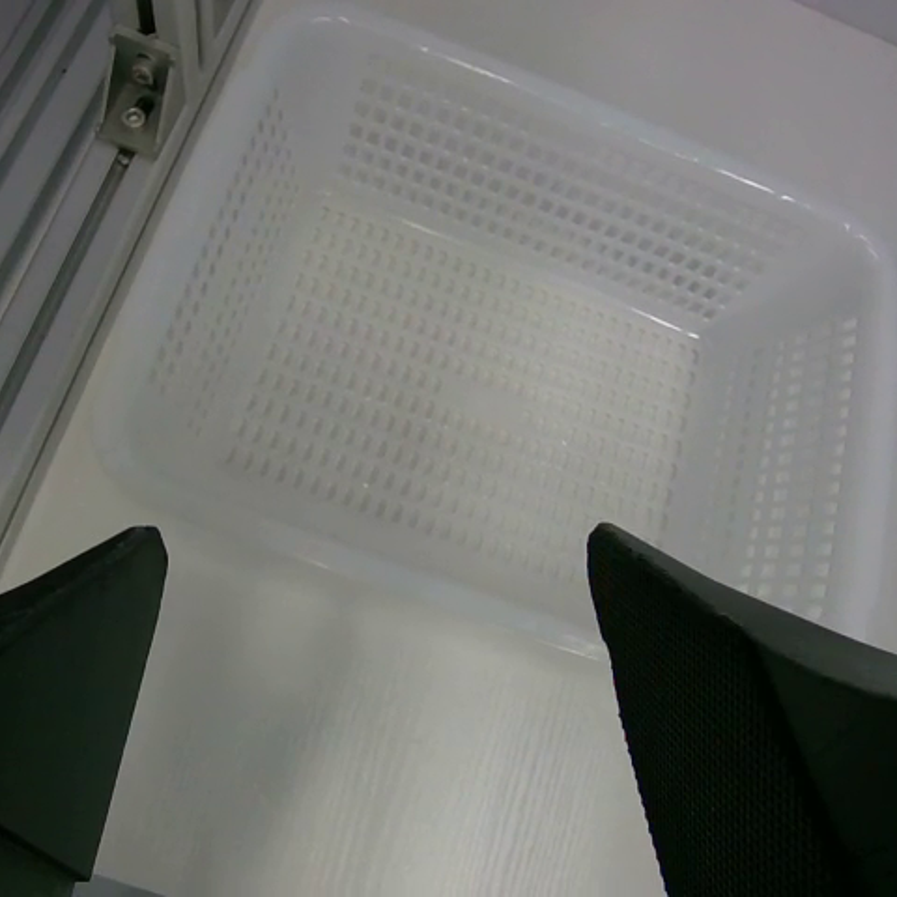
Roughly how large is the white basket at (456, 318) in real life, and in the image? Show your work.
Real span ≈ 35.2 cm
Opposite edges: (161, 229), (888, 466)
Apparent span = sqrt((888 - 161)^2 + (466 - 229)^2) = 765 px
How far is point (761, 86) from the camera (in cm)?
52.6
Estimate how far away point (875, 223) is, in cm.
51.3
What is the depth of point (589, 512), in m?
0.419
